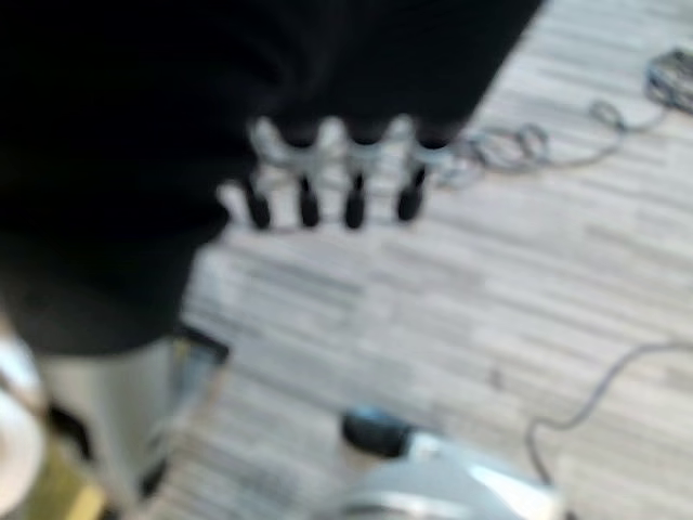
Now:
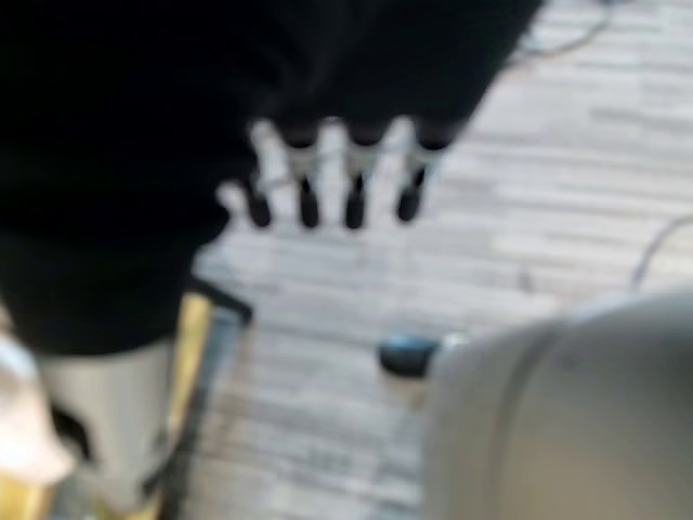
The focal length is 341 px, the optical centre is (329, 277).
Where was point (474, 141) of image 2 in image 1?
[473, 232]
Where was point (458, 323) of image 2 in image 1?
[425, 406]
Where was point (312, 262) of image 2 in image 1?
[298, 315]
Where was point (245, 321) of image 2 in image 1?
[220, 360]
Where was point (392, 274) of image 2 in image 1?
[372, 343]
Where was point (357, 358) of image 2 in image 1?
[321, 421]
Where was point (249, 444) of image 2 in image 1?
[196, 487]
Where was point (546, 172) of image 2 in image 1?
[533, 276]
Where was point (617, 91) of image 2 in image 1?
[614, 214]
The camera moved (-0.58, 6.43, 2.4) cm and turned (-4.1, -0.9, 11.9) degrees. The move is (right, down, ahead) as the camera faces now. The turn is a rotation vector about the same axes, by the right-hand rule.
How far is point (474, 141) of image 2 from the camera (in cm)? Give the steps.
In image 1: (473, 232)
Lens distortion: small
Without the rotation = (473, 232) rotated by (4.1, 0.9, -11.9) degrees = (466, 177)
Disparity in y = 177 − 141 = 36 px
Pixels from centre = 177 − 277 = -100 px
Depth = (focal length × move down − pixels from centre × move ahead) / disparity = (341 × 6.43 − (-100) × 2.4) / 36 = (2192.63 − (-240)) / 36 = 2432.63 / 36 = 67.6 cm
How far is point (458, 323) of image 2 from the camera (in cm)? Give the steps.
In image 1: (425, 406)
Lens distortion: small
Without the rotation = (425, 406) rotated by (4.1, 0.9, -11.9) degrees = (450, 357)
Disparity in y = 357 − 323 = 34 px
Pixels from centre = 357 − 277 = 80 px
Depth = (focal length × move down − pixels from centre × move ahead) / disparity = (341 × 6.43 − 80 × 2.4) / 34 = (2192.63 − 192) / 34 = 2000.63 / 34 = 58.8 cm
